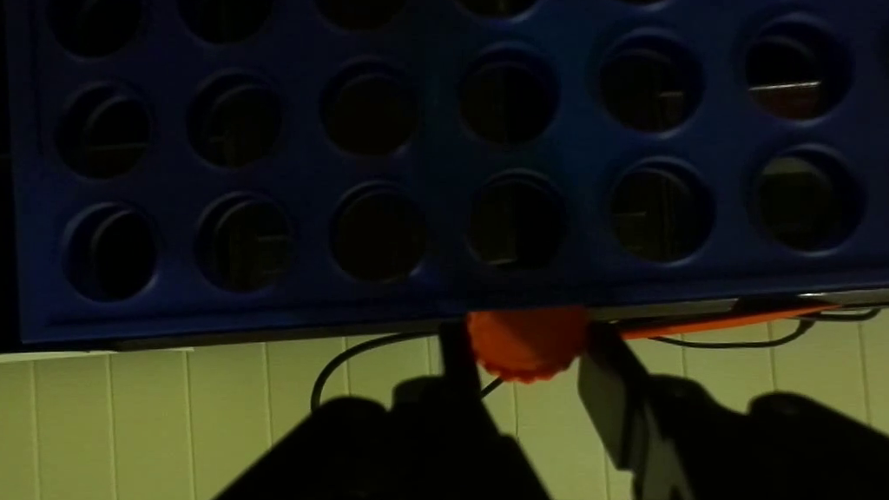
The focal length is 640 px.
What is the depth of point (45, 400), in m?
0.663
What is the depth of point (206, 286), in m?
0.160
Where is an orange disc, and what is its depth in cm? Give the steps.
Pixel: (529, 340)
Edge pixels: (526, 309), (530, 382)
Apparent span = √((530 - 526)² + (382 - 309)²) = 73 px
Real span ≈ 1.8 cm
Distance from the camera = focal length × real span / apparent span = 640 × 1.8 / 73 = 15.8 cm
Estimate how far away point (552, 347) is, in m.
0.156
